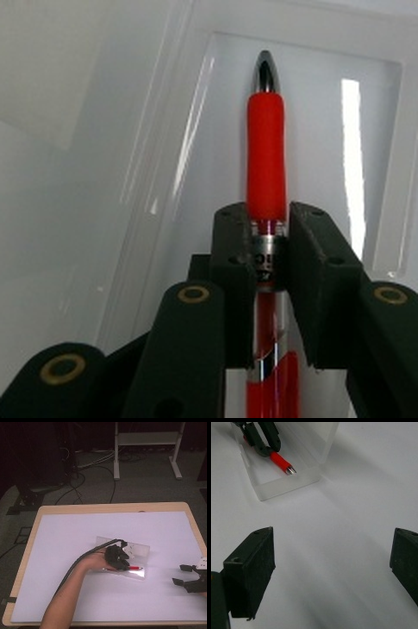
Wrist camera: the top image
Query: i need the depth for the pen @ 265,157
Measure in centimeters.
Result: Close to 9.5 cm.
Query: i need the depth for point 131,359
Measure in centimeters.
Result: Close to 6.5 cm.
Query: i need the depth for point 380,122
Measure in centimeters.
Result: Close to 12.0 cm.
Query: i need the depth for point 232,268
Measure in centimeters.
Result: Close to 7.2 cm.
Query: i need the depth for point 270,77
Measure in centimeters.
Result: Close to 10.3 cm.
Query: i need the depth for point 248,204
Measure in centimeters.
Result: Close to 9.6 cm.
